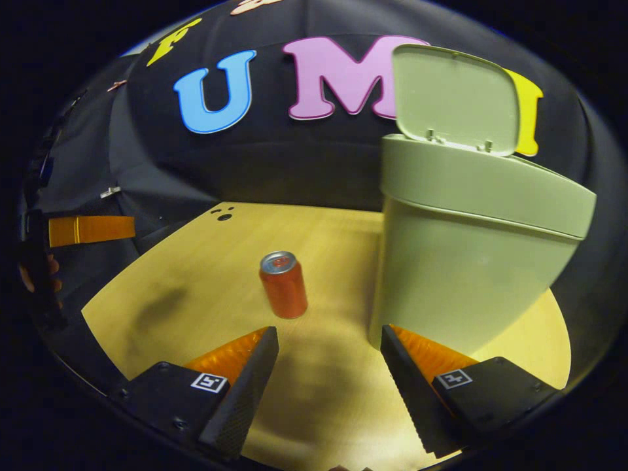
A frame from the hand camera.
> Which direction, right or left, gets the pale green bin at (463, 261) over to the red pop can at (283, 285)?
[A] left
[B] right
A
> Can you confirm whether the red pop can at (283, 285) is narrower than 100 millimetres?
[A] No
[B] Yes
B
> So to get the pale green bin at (463, 261) to the red pop can at (283, 285), are we moving it closer to the camera or farther from the camera?
[A] closer
[B] farther
B
